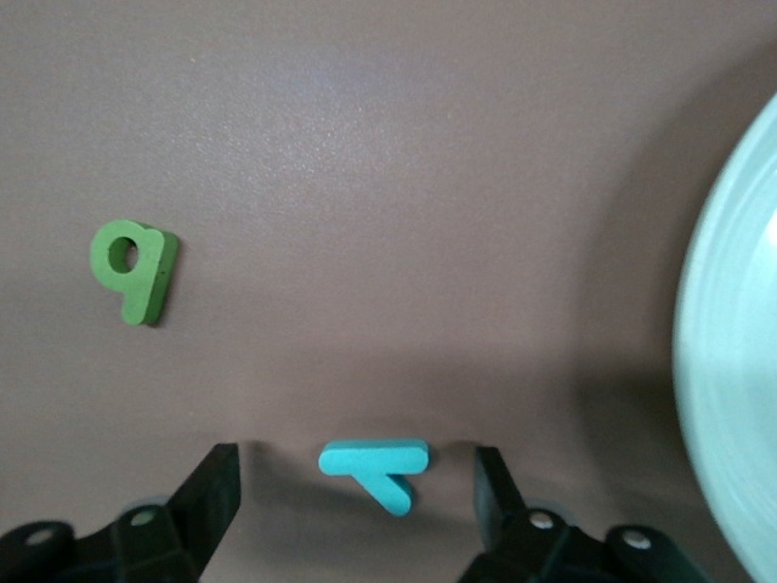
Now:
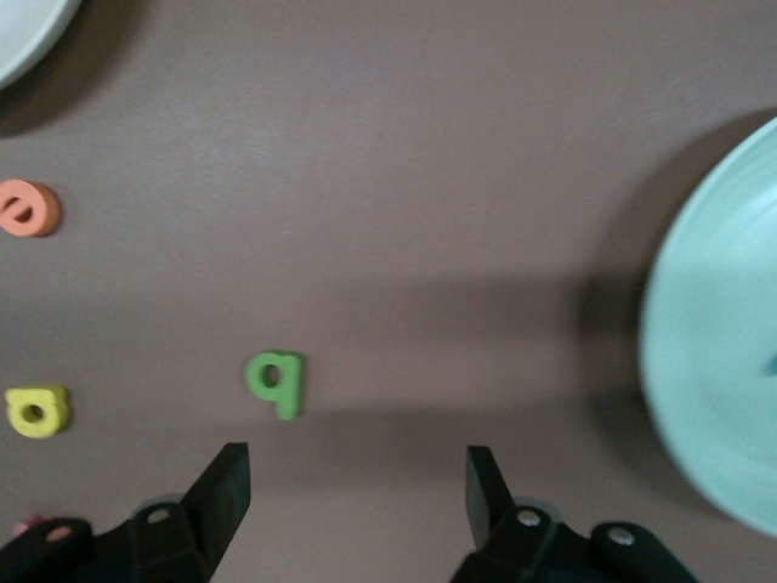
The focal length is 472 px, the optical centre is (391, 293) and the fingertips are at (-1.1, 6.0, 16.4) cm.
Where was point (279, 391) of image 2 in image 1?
[132, 279]
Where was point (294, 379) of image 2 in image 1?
[156, 266]
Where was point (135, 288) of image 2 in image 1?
out of view
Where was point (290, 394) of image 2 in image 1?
[146, 287]
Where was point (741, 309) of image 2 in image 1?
out of view
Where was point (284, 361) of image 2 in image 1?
[149, 237]
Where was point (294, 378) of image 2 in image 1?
[157, 264]
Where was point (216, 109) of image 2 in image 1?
out of view
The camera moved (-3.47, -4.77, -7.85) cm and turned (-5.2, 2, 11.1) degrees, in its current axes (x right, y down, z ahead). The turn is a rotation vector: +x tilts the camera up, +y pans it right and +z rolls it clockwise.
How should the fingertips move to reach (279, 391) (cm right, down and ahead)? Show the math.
Same point in image 1: (132, 279)
Lens distortion: small
Corrected for the turn = (132, 279) rotated by (5.2, -2, -11.1) degrees = (108, 289)
Shift in x = 108 - 279 = -171 px
Pixels from centre = 108 - 391 = -283 px
Depth = (focal length * move right - pixels from centre * move ahead) / shift = (472 * (-3.47) - (-283) * (-7.85)) / (-171) = (-1637.84 - 2221.55) / (-171) = -3859.39 / (-171) = 22.6 cm
Right of the camera = (x - centre x) * depth / focal length = (279 - 391) * 22.6 / 472 = -5.4 cm
Down from the camera = (y - centre y) * depth / focal length = (391 - 293) * 22.6 / 472 = 4.7 cm
Offset = (right, down, depth) - fingertips = (-5.4, 4.7, 22.6) - (-1.1, 6.0, 16.4) = (-4.3, -1.3, 6.2) cm
Between the fingers? no
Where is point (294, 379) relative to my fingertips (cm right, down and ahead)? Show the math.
Same point in image 1: (156, 266)
Lens distortion: small
Corrected for the turn = (156, 266) rotated by (5.2, -2, -11.1) degrees = (129, 271)
Shift in x = 129 - 294 = -165 px
Pixels from centre = 129 - 391 = -262 px
Depth = (focal length * move right - pixels from centre * move ahead) / shift = (472 * (-3.47) - (-262) * (-7.85)) / (-165) = (-1637.84 - 2056.7) / (-165) = -3694.54 / (-165) = 22.4 cm
Right of the camera = (x - centre x) * depth / focal length = (294 - 391) * 22.4 / 472 = -4.6 cm
Down from the camera = (y - centre y) * depth / focal length = (379 - 293) * 22.4 / 472 = 4.1 cm
Offset = (right, down, depth) - fingertips = (-4.6, 4.1, 22.4) - (-1.1, 6.0, 16.4) = (-3.5, -1.9, 6.0) cm
Between the fingers? no
